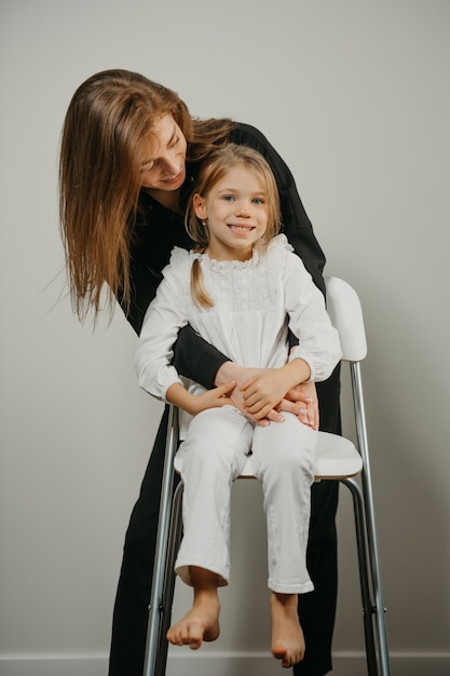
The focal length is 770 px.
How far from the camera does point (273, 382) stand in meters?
1.31

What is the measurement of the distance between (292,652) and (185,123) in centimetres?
93

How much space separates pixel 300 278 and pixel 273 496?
0.45 metres

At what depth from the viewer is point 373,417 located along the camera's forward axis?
2.04 m

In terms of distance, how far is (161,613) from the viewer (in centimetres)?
137

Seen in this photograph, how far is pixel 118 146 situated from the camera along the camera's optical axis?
1.31m

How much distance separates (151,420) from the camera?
206 cm

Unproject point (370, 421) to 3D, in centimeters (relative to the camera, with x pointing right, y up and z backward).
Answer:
(39, -22, -205)

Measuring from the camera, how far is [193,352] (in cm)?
140

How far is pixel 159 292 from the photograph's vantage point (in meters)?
1.53

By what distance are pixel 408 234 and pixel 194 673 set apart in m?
1.30

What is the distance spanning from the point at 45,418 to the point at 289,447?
1.03m

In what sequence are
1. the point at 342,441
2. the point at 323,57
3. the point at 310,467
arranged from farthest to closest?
the point at 323,57 → the point at 342,441 → the point at 310,467

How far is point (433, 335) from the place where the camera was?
2.02 meters

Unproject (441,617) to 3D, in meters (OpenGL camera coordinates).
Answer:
(0.59, -0.76, -2.07)

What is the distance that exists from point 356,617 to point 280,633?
1045 mm

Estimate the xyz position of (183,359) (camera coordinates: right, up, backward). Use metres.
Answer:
(-0.08, -0.04, -1.42)

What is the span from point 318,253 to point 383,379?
1.97 feet

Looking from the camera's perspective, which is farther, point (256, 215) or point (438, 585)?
point (438, 585)

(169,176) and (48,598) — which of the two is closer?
(169,176)

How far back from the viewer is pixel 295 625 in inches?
45.3

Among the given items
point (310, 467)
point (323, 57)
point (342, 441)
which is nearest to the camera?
point (310, 467)

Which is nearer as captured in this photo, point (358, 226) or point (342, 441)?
point (342, 441)
